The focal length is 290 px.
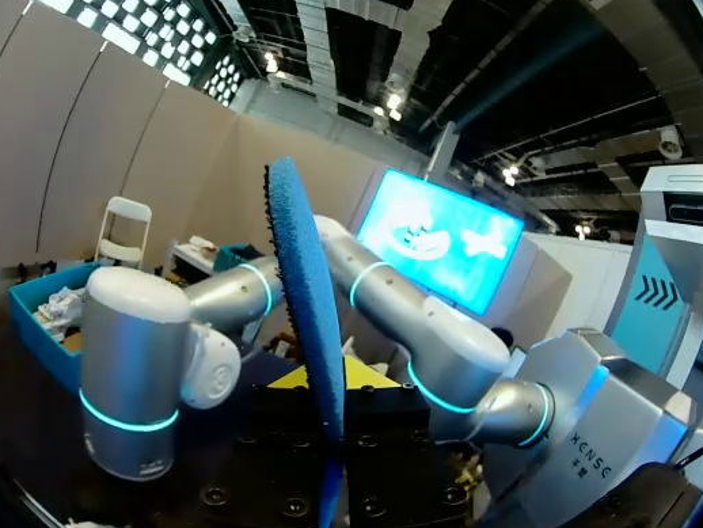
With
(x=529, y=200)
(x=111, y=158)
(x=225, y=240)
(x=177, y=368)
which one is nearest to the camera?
(x=177, y=368)

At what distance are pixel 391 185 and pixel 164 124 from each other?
199.9 cm

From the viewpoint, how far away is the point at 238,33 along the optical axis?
16.118 ft

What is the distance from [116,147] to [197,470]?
2360 mm

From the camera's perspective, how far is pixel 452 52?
3701 millimetres

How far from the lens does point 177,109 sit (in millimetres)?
1903

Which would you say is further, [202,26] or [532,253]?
[202,26]

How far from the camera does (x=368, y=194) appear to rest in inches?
88.61

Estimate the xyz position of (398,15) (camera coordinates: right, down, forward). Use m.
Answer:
(0.745, -3.571, 2.963)

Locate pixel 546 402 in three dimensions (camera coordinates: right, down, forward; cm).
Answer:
(33.5, 24.1, 36.6)

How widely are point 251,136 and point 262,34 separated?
16.443 ft

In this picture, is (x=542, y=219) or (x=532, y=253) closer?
(x=532, y=253)

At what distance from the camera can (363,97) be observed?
21.053ft

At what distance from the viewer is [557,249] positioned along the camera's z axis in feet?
9.33

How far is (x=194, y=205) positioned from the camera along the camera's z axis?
2.55 m

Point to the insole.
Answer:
(308, 308)

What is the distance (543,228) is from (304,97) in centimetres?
770.5

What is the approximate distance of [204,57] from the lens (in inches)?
199.13
